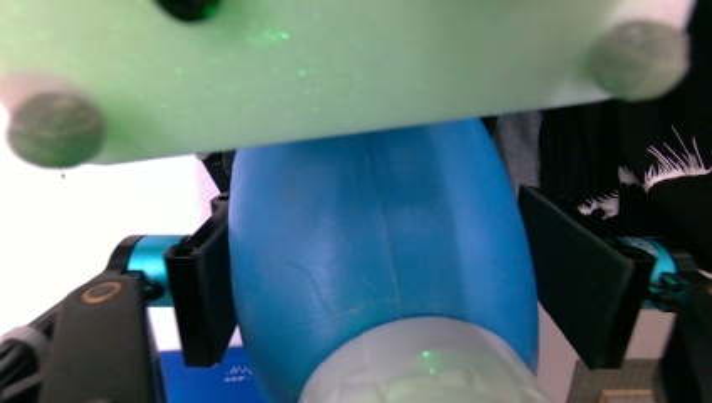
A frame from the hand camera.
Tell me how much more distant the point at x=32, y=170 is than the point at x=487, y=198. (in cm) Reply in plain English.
Around 17.7 centimeters, I think.

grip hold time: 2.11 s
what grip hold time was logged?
2.11 s

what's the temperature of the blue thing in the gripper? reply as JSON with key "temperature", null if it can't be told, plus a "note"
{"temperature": null, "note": "can't tell temperature from a photo"}

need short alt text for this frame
A close-up wrist-camera view of a gripper around a rounded object.

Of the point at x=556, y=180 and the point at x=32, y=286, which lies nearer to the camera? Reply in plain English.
The point at x=32, y=286, by the look of it.

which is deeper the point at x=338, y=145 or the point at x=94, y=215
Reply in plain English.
The point at x=94, y=215 is the more distant one.

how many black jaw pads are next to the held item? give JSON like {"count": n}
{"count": 2}

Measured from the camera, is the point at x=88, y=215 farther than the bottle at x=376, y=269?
Yes.

